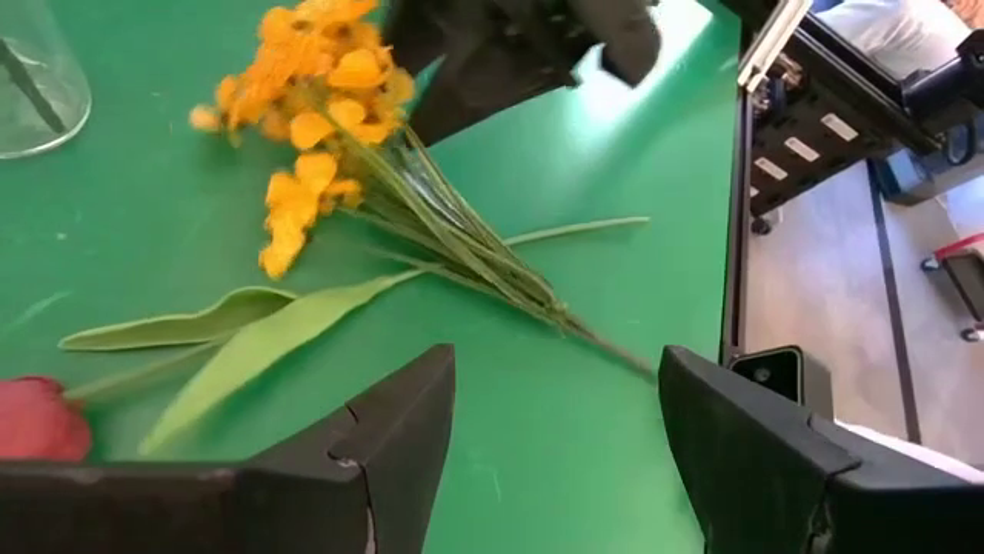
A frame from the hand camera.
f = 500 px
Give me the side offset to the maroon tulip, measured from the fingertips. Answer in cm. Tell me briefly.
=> Best guess: 14.3 centimeters to the left.
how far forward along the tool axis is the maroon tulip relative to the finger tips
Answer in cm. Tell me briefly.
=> Roughly 2.4 centimeters.
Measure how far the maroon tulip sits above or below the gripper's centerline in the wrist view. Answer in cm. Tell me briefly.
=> It's 3.6 centimeters down.
